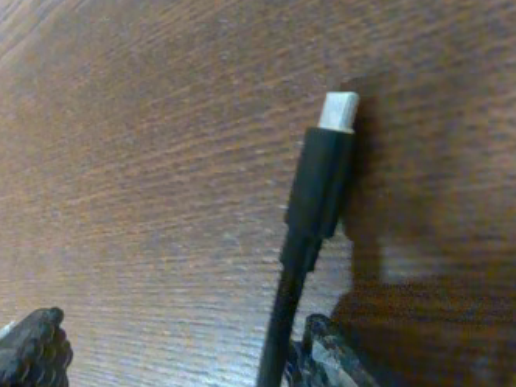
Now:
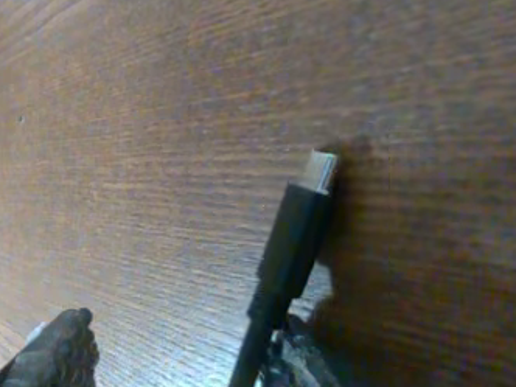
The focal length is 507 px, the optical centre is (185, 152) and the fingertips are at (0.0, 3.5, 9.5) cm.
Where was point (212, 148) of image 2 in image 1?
[164, 142]
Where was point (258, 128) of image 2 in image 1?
[203, 114]
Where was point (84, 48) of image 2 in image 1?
[34, 81]
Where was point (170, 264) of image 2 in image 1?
[139, 260]
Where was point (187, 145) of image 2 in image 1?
[141, 145]
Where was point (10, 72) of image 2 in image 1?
out of view
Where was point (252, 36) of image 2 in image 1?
[188, 37]
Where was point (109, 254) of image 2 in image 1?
[80, 267]
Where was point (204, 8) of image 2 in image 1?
[143, 21]
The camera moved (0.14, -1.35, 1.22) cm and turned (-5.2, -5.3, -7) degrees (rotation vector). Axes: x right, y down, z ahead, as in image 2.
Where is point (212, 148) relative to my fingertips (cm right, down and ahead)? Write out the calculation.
In image 1: (164, 142)
Lens distortion: small
Corrected for the turn = (164, 142) rotated by (5.2, 5.3, 7) degrees = (215, 96)
Parallax in y = 96 - 148 = -52 px
Pixels from centre = 96 - 152 = -56 px
Depth = (focal length * move down - pixels from centre * move ahead) / parallax = (507 * (-1.35) - (-56) * 1.22) / (-52) = (-684.45 - (-68.32)) / (-52) = -616.13 / (-52) = 11.8 cm
Right of the camera = (x - centre x) * depth / focal length = (212 - 185) * 11.8 / 507 = 0.6 cm
Down from the camera = (y - centre y) * depth / focal length = (148 - 152) * 11.8 / 507 = -0.1 cm
Offset = (right, down, depth) - fingertips = (0.6, -0.1, 11.8) - (0.0, 3.5, 9.5) = (0.6, -3.6, 2.3) cm
Would the fingertips close on that exact spot? no
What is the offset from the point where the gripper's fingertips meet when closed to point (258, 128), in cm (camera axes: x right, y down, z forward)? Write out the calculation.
In image 1: (203, 114)
Lens distortion: small
Corrected for the turn = (203, 114) rotated by (5.2, 5.3, 7) degrees = (258, 72)
Parallax in y = 72 - 128 = -56 px
Pixels from centre = 72 - 152 = -80 px
Depth = (focal length * move down - pixels from centre * move ahead) / parallax = (507 * (-1.35) - (-80) * 1.22) / (-56) = (-684.45 - (-97.6)) / (-56) = -586.85 / (-56) = 10.5 cm
Right of the camera = (x - centre x) * depth / focal length = (258 - 185) * 10.5 / 507 = 1.5 cm
Down from the camera = (y - centre y) * depth / focal length = (128 - 152) * 10.5 / 507 = -0.5 cm
Offset = (right, down, depth) - fingertips = (1.5, -0.5, 10.5) - (0.0, 3.5, 9.5) = (1.5, -4.0, 1.0) cm
Would the fingertips close on that exact spot? no
